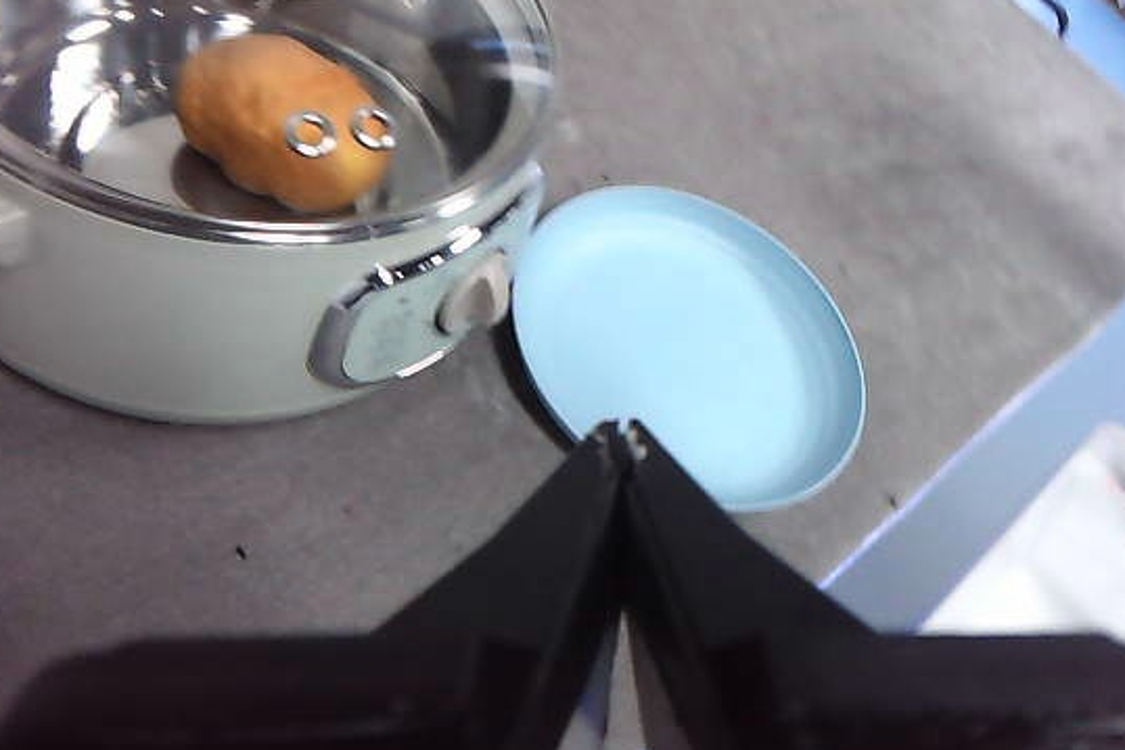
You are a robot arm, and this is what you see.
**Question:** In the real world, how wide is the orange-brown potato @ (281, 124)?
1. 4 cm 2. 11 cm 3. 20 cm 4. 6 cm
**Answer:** 4.

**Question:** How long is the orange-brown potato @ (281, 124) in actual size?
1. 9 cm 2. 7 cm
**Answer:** 1.

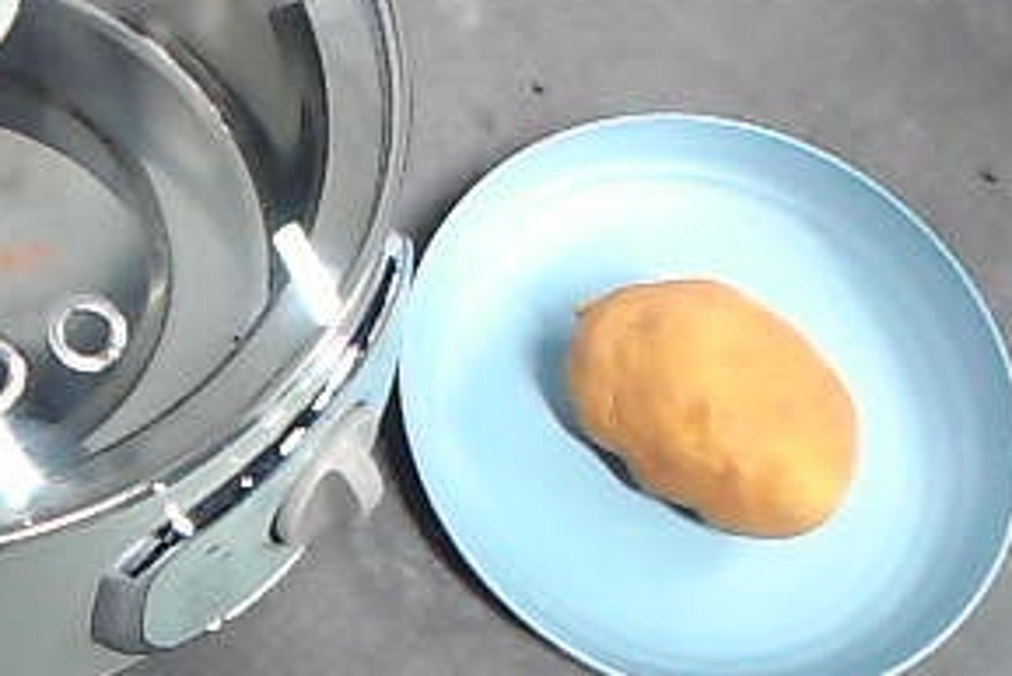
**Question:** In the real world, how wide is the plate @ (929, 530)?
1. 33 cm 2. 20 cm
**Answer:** 2.

